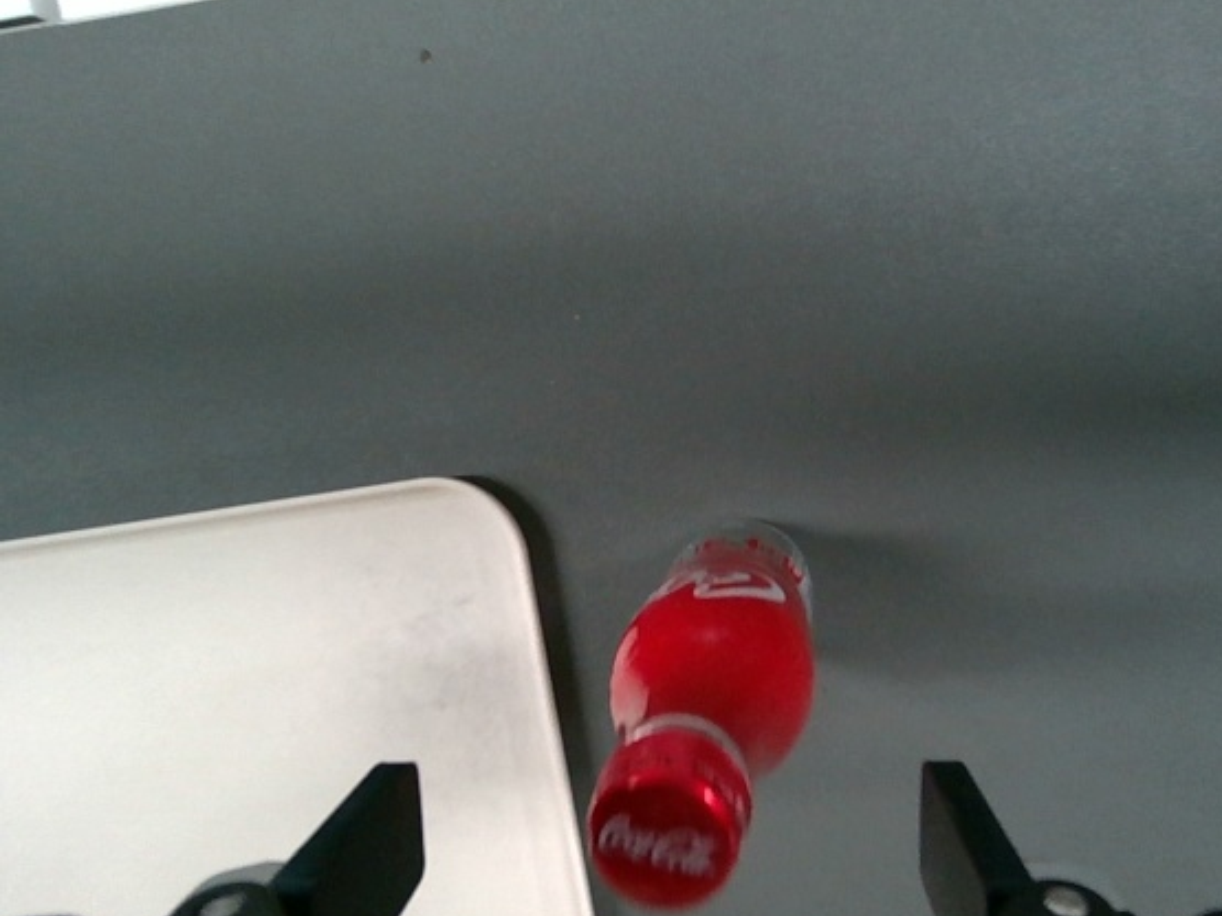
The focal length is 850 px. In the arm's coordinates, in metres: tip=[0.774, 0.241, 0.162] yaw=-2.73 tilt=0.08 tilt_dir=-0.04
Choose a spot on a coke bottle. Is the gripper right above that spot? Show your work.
Coke bottle: pixel (712, 672)
Spot straight below the gripper: (661, 779)
Gap right in the picture ≈ 0.007 m
Gap up in the picture ≈ 0.012 m
Picture right, in the arm's axes = (cos(yaw), sin(yaw)) = (cos(-2.73), sin(-2.73)) = (-0.916, -0.400)
Picture up, in the arm's axes = (-sin(yaw), cos(yaw)) = (0.400, -0.916)
Move = gap right * picture right + gap up * picture up = 0.007 * (-0.916, -0.400) + 0.012 * (0.400, -0.916) = (-0.002, -0.014) m
Target = tip + move = (0.774, 0.241) + (-0.002, -0.014) = (0.772, 0.227) m
Length of the move = sqrt((-0.002)^2 + (-0.014)^2) = 0.014 m
Lined up (within 0.02 m)? 0.014 < 0.02, so yes
